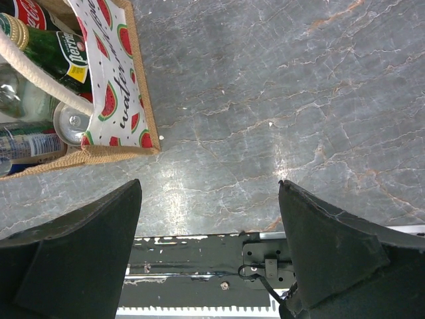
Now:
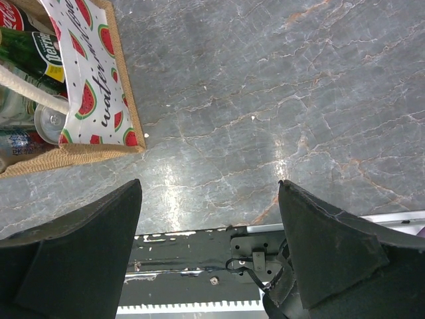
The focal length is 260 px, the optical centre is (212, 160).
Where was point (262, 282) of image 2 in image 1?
[273, 288]
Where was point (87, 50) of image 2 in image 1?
[110, 51]
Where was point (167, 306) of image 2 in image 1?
[175, 308]
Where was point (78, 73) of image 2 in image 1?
[101, 74]
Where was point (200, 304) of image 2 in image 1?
[209, 308]
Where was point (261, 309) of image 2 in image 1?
[272, 316]
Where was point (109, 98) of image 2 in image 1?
[128, 100]
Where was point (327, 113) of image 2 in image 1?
[345, 122]
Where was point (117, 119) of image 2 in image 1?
[134, 120]
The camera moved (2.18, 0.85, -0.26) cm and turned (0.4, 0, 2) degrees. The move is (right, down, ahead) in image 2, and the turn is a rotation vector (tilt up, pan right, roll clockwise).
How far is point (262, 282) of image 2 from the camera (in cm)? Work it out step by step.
Same point in image 1: (273, 288)
Lens distortion: small
Corrected for the turn = (273, 288) rotated by (-0.4, 0, -2) degrees = (278, 288)
Shift in x = 278 - 262 = 16 px
Pixels from centre = 278 - 212 = 66 px
Depth = (focal length * move right - pixels from centre * move ahead) / shift = (260 * 2.18 - 66 * (-0.26)) / 16 = (566.8 - (-17.16)) / 16 = 583.96 / 16 = 36.5 cm
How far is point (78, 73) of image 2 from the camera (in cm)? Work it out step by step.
Same point in image 1: (101, 74)
Lens distortion: small
Corrected for the turn = (101, 74) rotated by (-0.4, 0, -2) degrees = (98, 80)
Shift in x = 98 - 78 = 20 px
Pixels from centre = 98 - 212 = -114 px
Depth = (focal length * move right - pixels from centre * move ahead) / shift = (260 * 2.18 - (-114) * (-0.26)) / 20 = (566.8 - 29.64) / 20 = 537.16 / 20 = 26.9 cm
